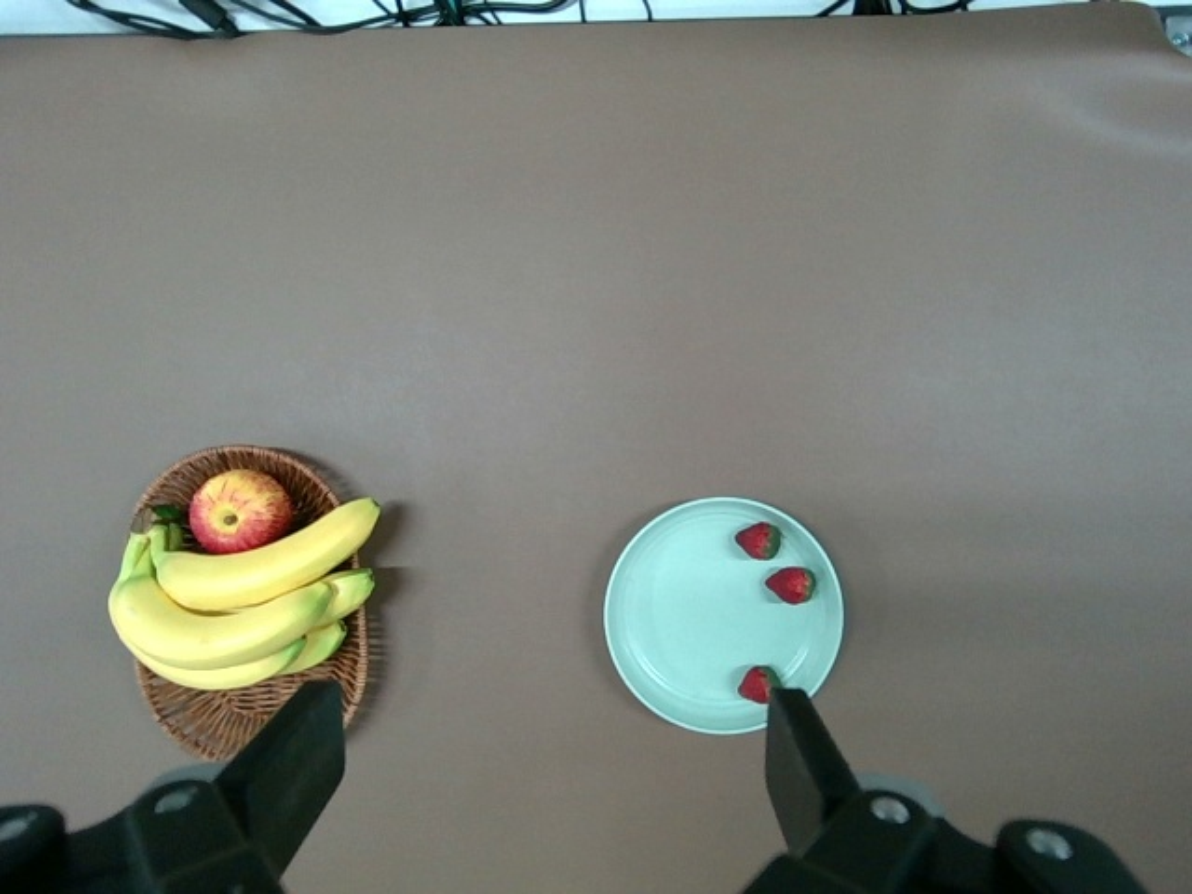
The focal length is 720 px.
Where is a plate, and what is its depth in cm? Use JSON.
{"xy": [680, 615], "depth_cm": 62.4}
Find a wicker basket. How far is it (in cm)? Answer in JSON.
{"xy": [243, 717], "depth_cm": 63.2}
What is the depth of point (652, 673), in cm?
62.1
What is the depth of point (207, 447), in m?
0.641
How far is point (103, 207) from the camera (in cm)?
64.2
